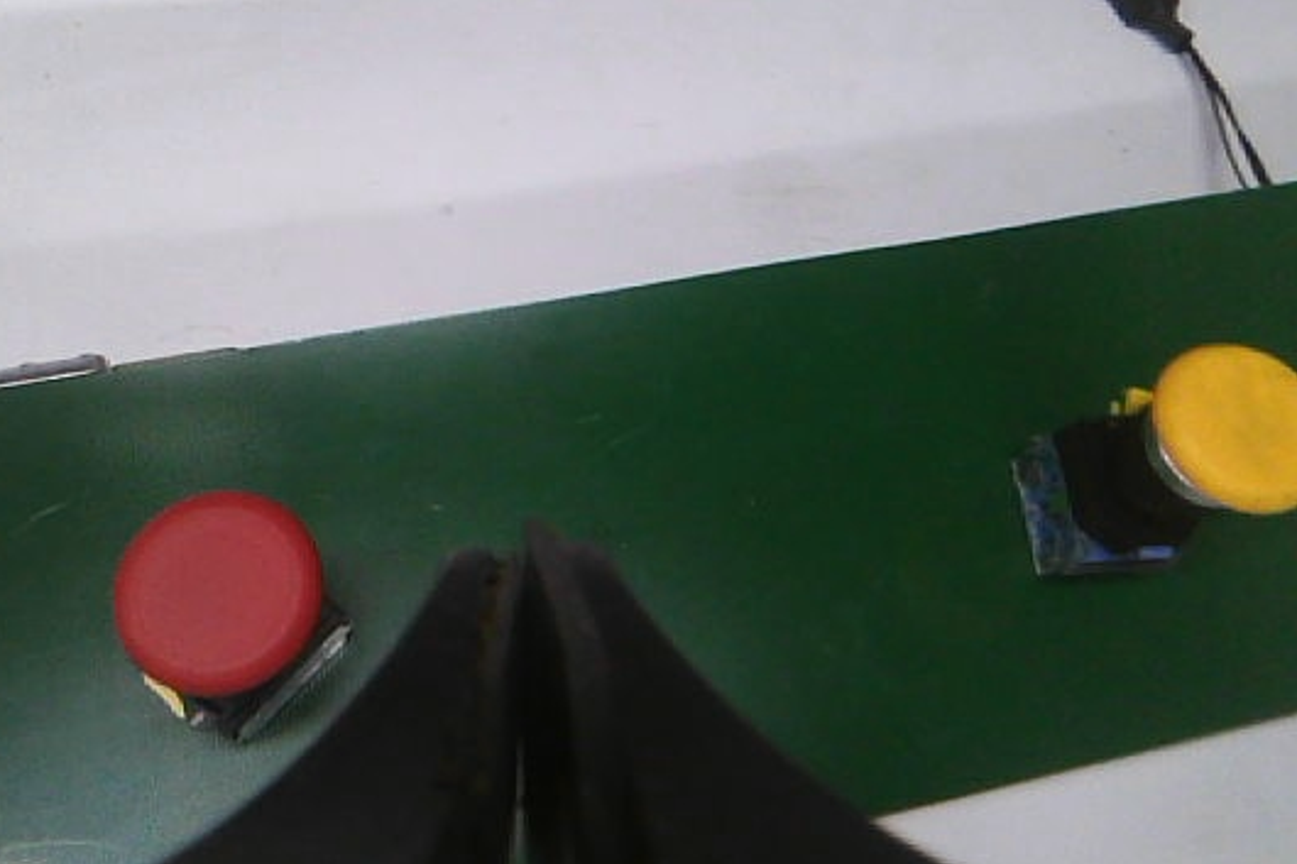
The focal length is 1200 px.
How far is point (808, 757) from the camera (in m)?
0.29
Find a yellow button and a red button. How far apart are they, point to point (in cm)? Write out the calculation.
Yellow button: pixel (1227, 402), depth ≈ 26.5 cm
Red button: pixel (219, 586), depth ≈ 23.9 cm
Gap across the image ≈ 21.8 cm
Depth gap = 26.5 − 23.9 = 2.6 cm
Distance = √(gap across the image² + depth gap²) = √(21.8² + 2.6²) = 22.0 cm
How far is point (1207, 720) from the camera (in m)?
0.30
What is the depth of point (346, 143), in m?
0.42
